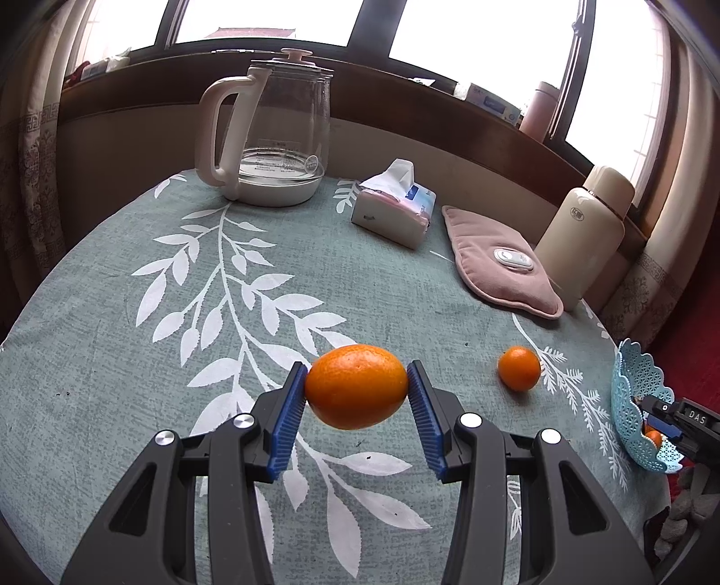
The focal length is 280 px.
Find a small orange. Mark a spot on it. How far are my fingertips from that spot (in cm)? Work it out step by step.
Where the fingertips would meet: pixel (356, 369), depth ~ 13.1 cm
Small orange: pixel (356, 386), depth ~ 10.3 cm
Forward = object depth - fingertip depth = 10.3 - 13.1 = -2.8 cm
Right of the fingertips ~ 0.0 cm
Down from the fingertips ~ 0.0 cm
Distance = sqrt(forward**2 + right**2 + down**2) = sqrt((-2.8)**2 + 0.0**2 + 0.0**2) = 2.8 cm
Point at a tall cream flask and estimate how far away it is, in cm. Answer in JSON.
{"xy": [586, 230], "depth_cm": 29.8}
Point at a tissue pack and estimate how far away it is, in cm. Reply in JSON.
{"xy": [393, 206], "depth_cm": 31.7}
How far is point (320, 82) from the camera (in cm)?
26.3
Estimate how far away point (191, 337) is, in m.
0.16
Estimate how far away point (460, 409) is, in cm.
8.5
